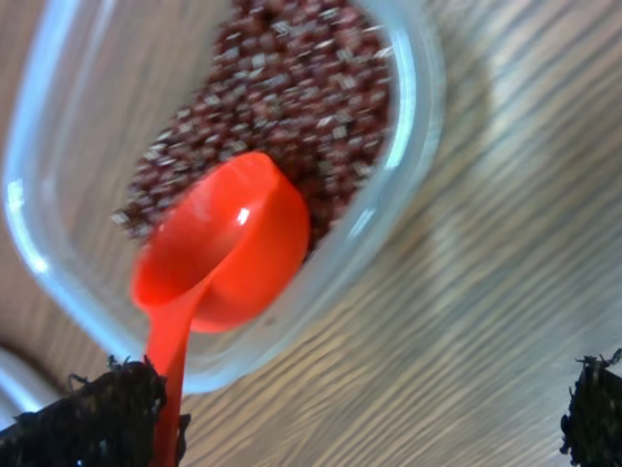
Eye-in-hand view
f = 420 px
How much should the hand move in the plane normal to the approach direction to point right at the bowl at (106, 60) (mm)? 138 millimetres to the left; 62 millimetres up
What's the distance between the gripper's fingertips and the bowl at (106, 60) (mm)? ~220 millimetres
